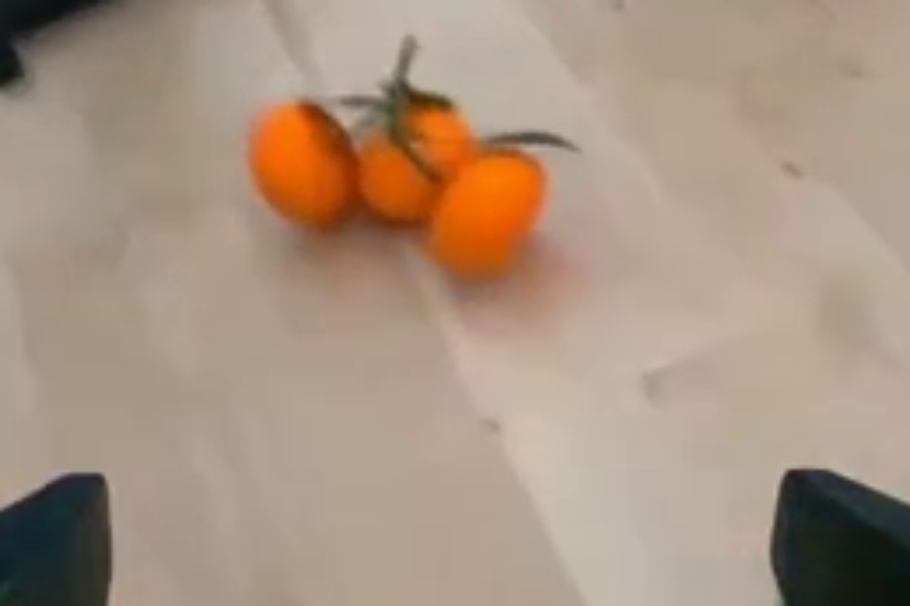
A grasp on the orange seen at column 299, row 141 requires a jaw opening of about 0.04 m.
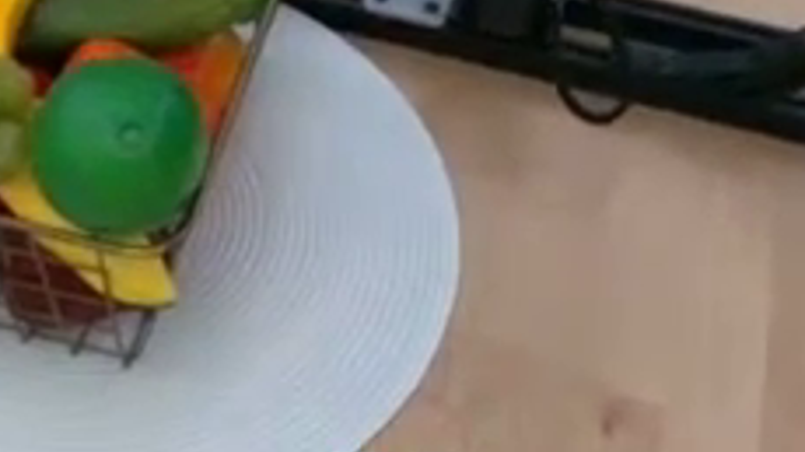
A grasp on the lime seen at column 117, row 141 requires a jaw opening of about 0.06 m.
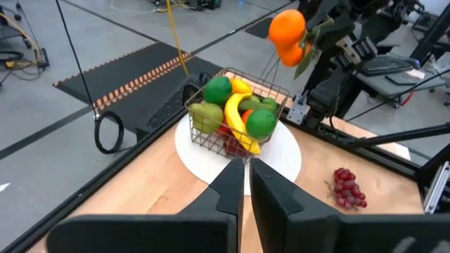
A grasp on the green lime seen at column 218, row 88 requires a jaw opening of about 0.07 m.
